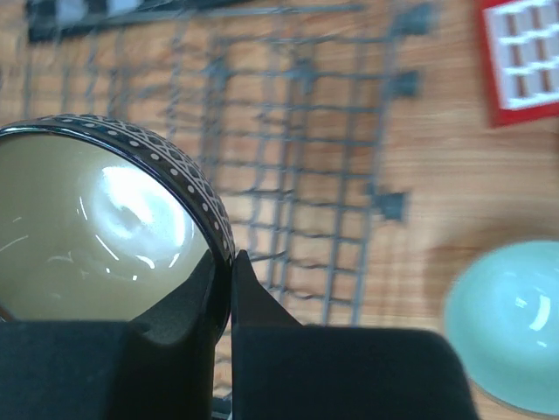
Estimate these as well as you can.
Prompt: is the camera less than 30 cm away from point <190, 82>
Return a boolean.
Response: false

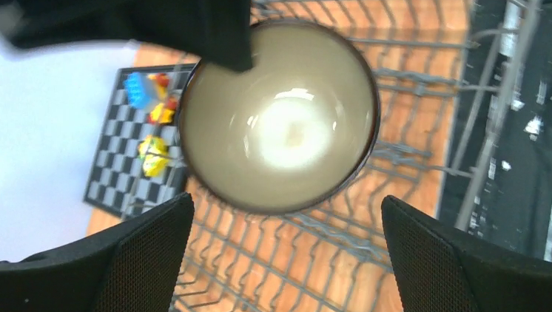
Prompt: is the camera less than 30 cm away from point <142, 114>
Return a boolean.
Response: false

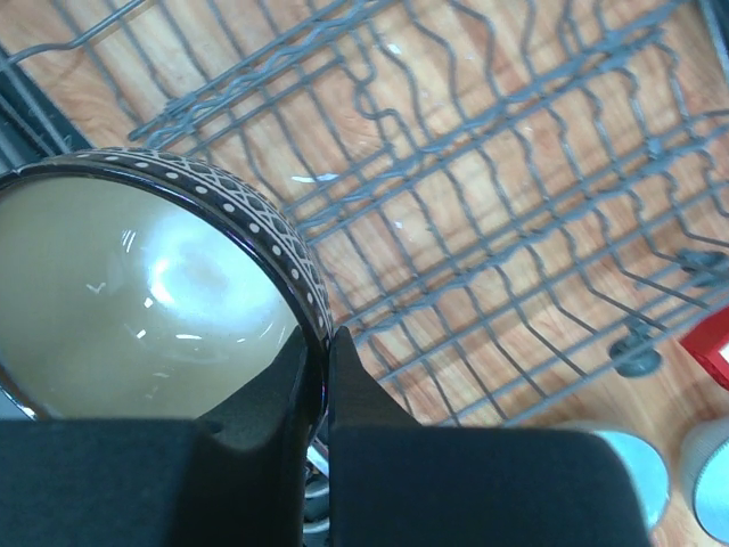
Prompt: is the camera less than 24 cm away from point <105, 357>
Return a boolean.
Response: true

